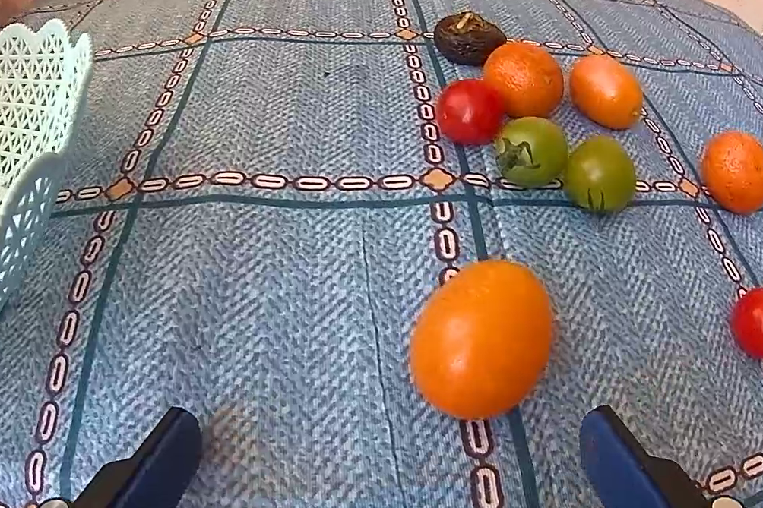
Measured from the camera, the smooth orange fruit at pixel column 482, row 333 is 11cm away.
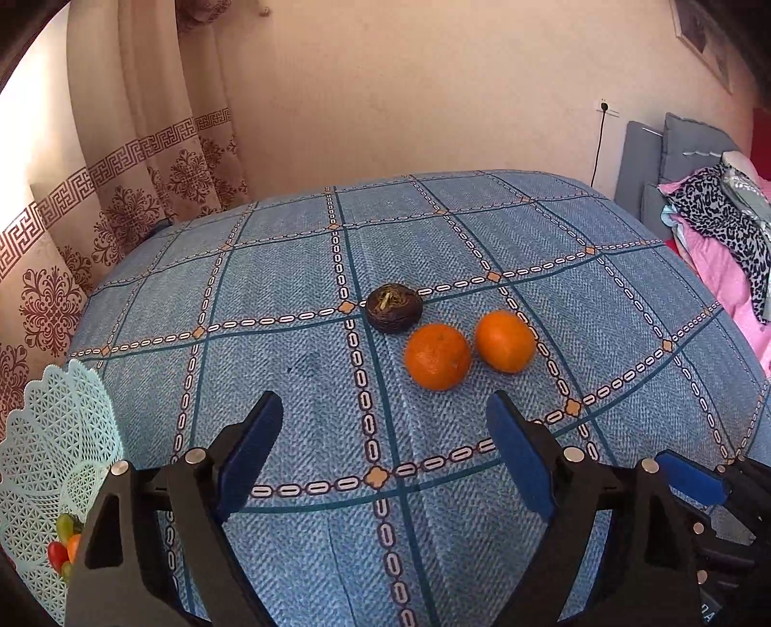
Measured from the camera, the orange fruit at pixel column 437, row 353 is 16cm away.
